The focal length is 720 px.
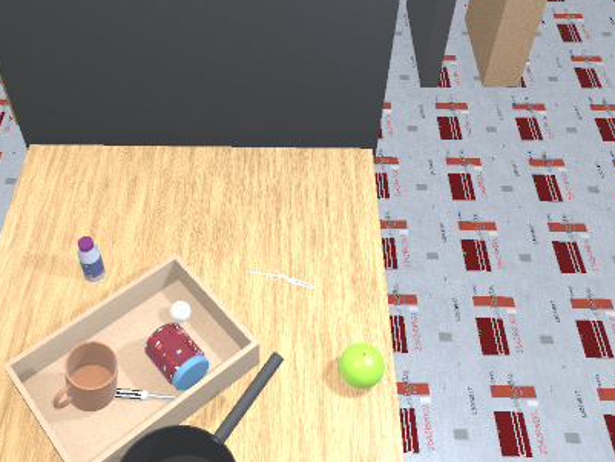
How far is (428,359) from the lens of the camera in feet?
7.43

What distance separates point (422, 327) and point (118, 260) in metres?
1.14

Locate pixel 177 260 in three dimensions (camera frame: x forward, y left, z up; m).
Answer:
(1.423, 0.257, -0.058)

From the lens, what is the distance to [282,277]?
1496 millimetres

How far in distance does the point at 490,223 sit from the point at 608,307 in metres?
0.45

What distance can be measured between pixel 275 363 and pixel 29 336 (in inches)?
20.19

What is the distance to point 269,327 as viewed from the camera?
142.7 cm

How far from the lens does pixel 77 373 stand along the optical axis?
4.288 ft

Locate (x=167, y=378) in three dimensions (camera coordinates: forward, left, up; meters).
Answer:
(1.294, 0.249, -0.262)

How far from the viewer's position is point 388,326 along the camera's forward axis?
4.730ft

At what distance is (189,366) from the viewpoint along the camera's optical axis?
4.199ft

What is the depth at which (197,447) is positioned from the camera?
1.23 meters

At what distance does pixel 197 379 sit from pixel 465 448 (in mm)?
1054

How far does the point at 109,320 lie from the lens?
139.8cm

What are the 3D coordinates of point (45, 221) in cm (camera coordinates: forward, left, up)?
(156.1, 57.9, 1.8)

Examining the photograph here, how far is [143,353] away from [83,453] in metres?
0.21

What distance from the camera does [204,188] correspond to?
1.64m
